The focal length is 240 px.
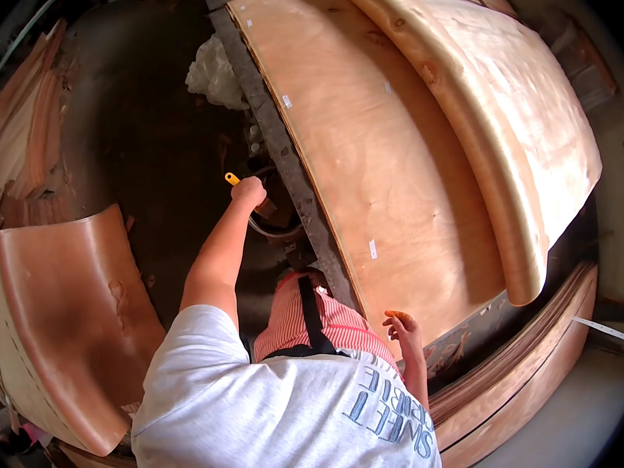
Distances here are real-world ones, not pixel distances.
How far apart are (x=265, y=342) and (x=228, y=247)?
0.219 m

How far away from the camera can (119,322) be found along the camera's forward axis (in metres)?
1.104

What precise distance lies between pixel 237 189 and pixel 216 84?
912 mm

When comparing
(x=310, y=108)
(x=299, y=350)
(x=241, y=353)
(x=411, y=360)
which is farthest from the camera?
(x=310, y=108)

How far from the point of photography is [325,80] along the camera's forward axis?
0.526 m

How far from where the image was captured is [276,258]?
1249 mm

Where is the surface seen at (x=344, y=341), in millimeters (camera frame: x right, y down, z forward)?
(58, 186, 388)

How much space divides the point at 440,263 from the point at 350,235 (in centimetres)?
26.5

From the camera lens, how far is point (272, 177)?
24.60 inches

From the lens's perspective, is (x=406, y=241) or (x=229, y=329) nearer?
(x=229, y=329)

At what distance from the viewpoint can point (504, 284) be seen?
0.635 meters

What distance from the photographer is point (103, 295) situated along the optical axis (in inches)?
43.46

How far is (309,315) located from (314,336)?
0.226 feet

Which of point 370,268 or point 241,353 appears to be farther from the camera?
point 370,268

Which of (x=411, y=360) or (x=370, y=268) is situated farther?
(x=370, y=268)

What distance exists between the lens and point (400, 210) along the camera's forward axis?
1.827 ft

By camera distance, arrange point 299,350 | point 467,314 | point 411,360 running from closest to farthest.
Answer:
point 299,350
point 411,360
point 467,314

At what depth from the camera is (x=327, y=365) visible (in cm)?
23.9

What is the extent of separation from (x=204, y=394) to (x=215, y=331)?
0.300ft

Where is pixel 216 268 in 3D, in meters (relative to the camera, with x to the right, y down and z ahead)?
(-0.142, 0.051, 0.337)

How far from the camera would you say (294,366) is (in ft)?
0.736

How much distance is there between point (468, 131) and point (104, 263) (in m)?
1.919

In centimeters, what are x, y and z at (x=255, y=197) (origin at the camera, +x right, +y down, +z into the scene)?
(-12.1, -7.9, 50.2)
